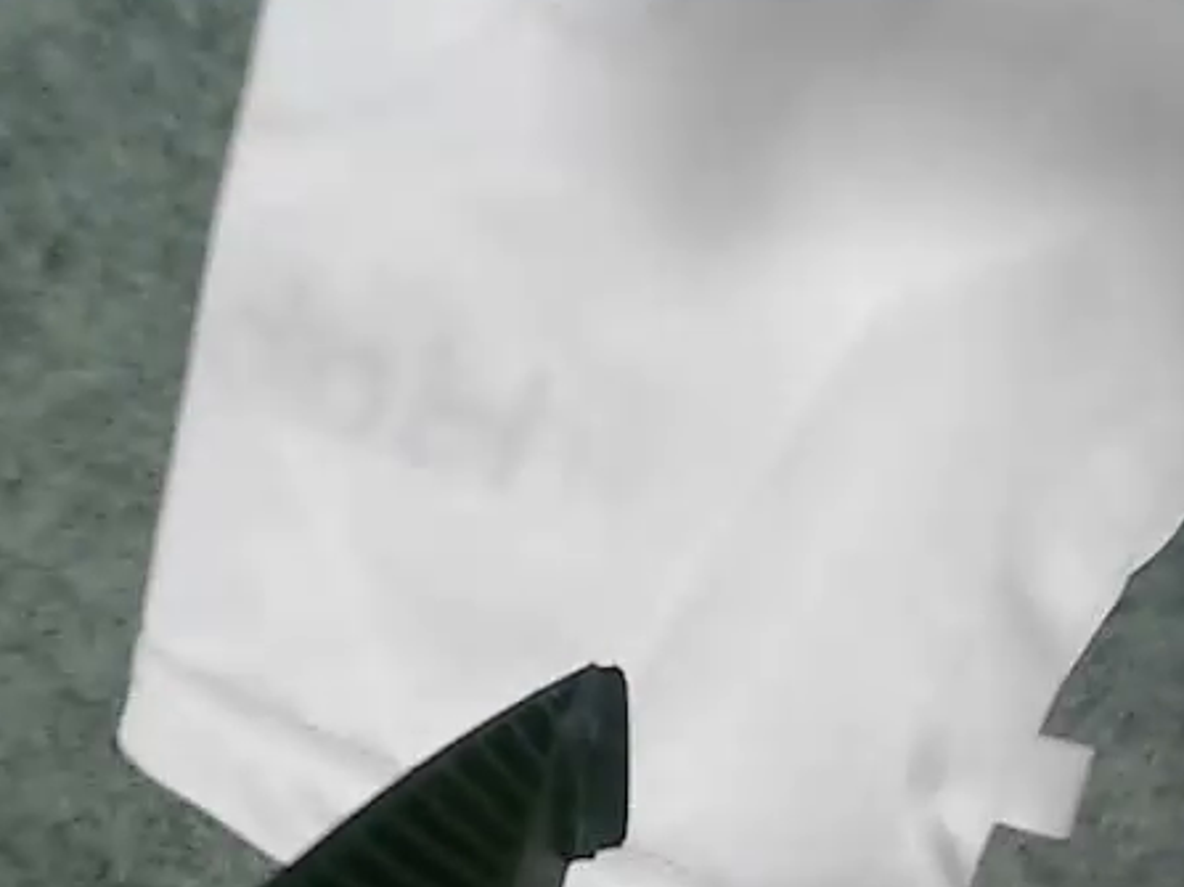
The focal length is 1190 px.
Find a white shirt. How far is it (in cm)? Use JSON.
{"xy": [742, 326], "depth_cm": 18.2}
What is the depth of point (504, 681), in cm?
20.7
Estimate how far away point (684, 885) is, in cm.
21.6
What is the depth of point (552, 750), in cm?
11.6
